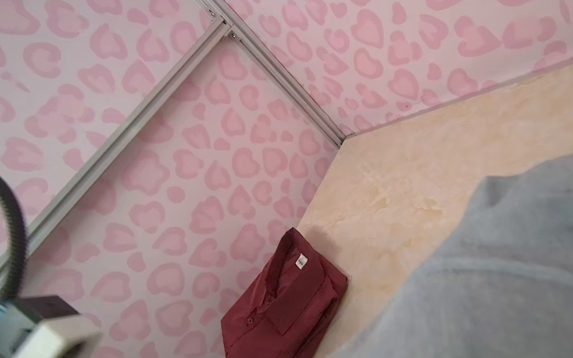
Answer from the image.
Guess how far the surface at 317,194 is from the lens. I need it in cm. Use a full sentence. The surface at 317,194 appears at a camera distance of 80.9 centimetres.
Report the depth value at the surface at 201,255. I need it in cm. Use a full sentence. From the lens, the surface at 201,255 is about 77.0 centimetres away.
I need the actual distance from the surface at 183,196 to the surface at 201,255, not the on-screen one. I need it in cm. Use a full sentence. A straight line from the surface at 183,196 to the surface at 201,255 would be 13.0 centimetres long.
